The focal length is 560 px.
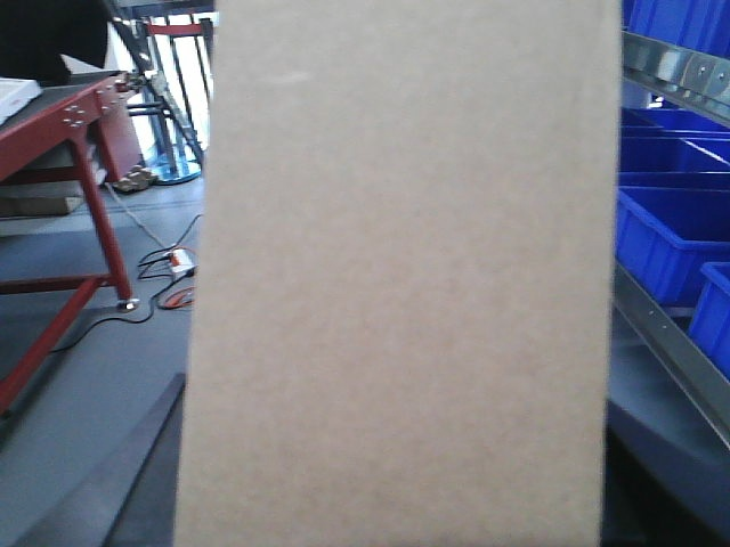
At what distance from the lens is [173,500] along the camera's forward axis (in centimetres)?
7.6

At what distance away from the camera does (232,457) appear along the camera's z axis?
0.071 metres

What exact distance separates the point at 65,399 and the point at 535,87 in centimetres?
151.4

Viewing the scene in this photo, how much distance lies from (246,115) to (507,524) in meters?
0.061

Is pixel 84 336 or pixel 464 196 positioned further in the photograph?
pixel 84 336

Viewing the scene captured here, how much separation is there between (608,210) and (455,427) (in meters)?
0.032

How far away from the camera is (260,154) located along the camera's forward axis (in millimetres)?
71

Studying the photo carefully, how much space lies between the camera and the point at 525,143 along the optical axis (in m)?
0.072

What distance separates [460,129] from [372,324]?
1.08 inches

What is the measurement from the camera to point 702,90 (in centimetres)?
100.3

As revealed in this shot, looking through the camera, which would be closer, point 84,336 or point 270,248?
point 270,248

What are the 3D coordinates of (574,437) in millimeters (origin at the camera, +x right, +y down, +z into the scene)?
(26, 23, 71)

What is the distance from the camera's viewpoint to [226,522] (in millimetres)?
72

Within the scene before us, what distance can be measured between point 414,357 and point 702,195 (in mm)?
1384

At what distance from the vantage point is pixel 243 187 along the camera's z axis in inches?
2.81

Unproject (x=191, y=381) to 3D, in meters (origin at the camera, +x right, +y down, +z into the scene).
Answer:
(-0.023, 0.017, 0.074)

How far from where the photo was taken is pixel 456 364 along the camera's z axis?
0.067 m

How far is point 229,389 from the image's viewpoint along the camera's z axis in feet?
0.234

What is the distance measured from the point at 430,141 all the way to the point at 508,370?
0.098ft

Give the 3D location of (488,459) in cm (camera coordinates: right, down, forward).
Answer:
(1.5, 2.4, 6.8)
